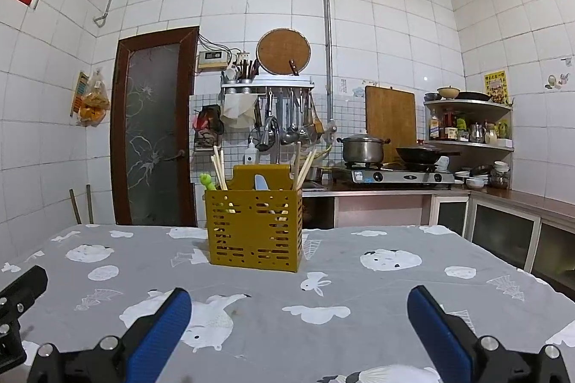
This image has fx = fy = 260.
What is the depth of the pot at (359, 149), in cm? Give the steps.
Real size ≈ 16.8 cm
Opposite edges: (363, 133), (363, 163)
Apparent size = 163 - 133 = 30 px
Distance = focal length * real size / apparent size = 260 * 16.8 / 30 = 145.6 cm
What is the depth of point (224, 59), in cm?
147.2
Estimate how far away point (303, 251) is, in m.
0.48
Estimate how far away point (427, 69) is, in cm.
176.1
